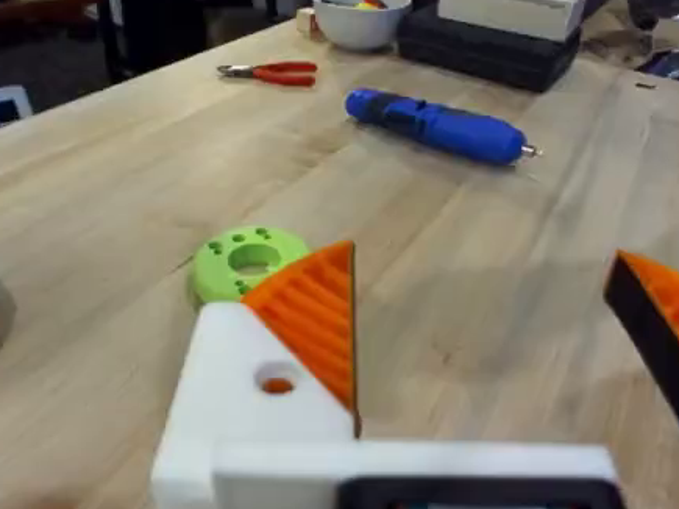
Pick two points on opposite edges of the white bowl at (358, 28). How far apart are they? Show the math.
Real size ≈ 12.7 cm
Edges: (316, 17), (401, 17)
Apparent size = 401 - 316 = 85 px
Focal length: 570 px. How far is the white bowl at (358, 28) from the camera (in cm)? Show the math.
Depth = focal length * real size / apparent size = 570 * 12.7 / 85 = 85.2 cm
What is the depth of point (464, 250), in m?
0.481
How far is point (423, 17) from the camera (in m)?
0.832
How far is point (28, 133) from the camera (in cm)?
60.3
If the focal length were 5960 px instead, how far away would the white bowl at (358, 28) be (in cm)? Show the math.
Depth = focal length * real size / apparent size = 5960 * 12.7 / 85 = 890.5 cm
